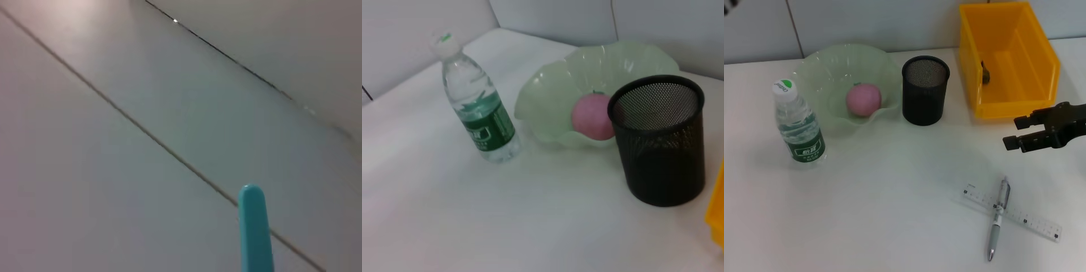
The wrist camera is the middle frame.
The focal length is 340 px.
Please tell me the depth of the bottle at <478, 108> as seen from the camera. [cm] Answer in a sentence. It's about 41.8 centimeters away.
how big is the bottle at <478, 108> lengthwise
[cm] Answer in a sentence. That's around 17.9 centimeters.
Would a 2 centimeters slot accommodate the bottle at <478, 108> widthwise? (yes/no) No
